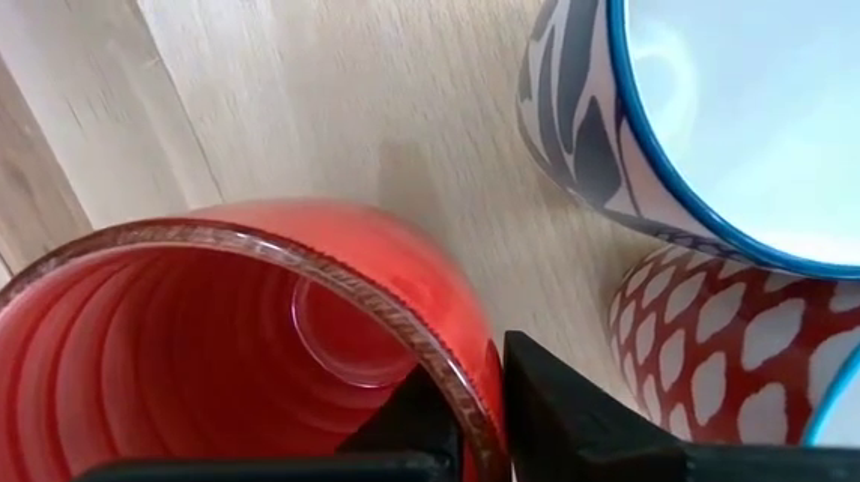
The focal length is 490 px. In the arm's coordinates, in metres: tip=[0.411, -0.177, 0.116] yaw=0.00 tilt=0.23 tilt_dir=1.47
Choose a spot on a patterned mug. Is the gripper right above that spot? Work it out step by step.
Patterned mug: at (763, 355)
Spot straight below the gripper: (464, 298)
Error right in the image ≈ 0.054 m
Error up in the image ≈ 0.004 m
Image right, in the arm's axes = (cos(yaw), sin(yaw)) = (cos(0.00), sin(0.00)) = (1.000, 0.000)
Image up, in the arm's axes = (-sin(yaw), cos(yaw)) = (0.000, 1.000)
Move = error right · image right + error up · image up = 0.054 · (1.000, 0.000) + 0.004 · (0.000, 1.000) = (0.054, 0.004) m
New position = tip + move = (0.411, -0.177) + (0.054, 0.004) = (0.465, -0.173) m
Length of the move = √(0.054² + 0.004²) = 0.054 m
Lined up (within 0.02 m)? 0.054 ≥ 0.02, so no
